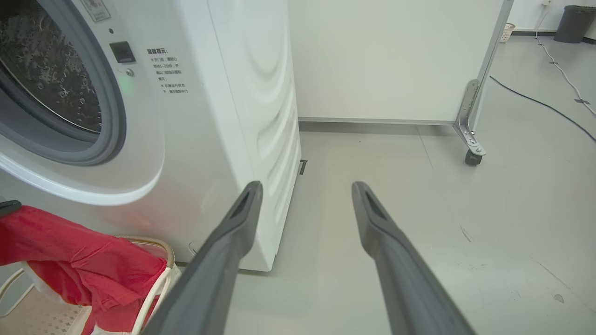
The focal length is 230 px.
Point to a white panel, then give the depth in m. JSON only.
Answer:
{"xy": [382, 61], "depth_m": 0.758}

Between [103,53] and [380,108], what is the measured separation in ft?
2.712

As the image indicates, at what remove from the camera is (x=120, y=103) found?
29.4 cm

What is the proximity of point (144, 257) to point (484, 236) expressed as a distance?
77.6cm

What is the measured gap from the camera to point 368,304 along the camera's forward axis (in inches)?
18.66

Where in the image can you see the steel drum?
[50, 70]

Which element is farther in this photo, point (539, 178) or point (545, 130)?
point (545, 130)

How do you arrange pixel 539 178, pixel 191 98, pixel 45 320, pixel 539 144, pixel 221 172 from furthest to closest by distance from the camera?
pixel 539 144 > pixel 539 178 > pixel 45 320 > pixel 221 172 > pixel 191 98

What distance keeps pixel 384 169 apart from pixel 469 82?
1.335 ft

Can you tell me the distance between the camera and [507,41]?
6.689 feet

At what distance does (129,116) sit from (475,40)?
0.931 metres

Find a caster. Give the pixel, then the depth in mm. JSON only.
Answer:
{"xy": [470, 157], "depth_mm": 752}

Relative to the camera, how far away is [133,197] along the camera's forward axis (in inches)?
15.74

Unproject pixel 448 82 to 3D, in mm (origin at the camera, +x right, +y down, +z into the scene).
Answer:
(522, -348, 762)

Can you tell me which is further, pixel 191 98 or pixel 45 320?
pixel 45 320

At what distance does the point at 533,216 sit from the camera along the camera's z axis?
59.1 cm

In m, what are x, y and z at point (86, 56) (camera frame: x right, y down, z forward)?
(-0.242, -0.147, 0.253)

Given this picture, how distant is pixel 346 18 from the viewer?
2.286ft

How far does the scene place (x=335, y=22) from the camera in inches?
27.91
